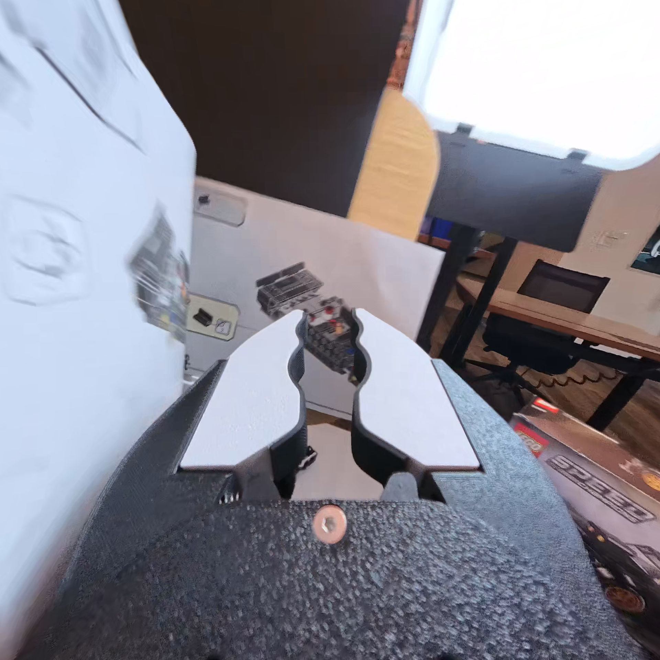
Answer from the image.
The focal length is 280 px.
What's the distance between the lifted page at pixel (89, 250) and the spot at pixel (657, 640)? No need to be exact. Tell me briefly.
Somewhere around 19 in.
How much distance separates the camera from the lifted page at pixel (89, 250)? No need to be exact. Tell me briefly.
3 in from the camera.
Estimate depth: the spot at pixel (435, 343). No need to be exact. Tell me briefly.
The depth is 109 in.
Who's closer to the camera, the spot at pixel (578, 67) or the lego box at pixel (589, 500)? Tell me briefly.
It looks like the spot at pixel (578, 67) is nearer.
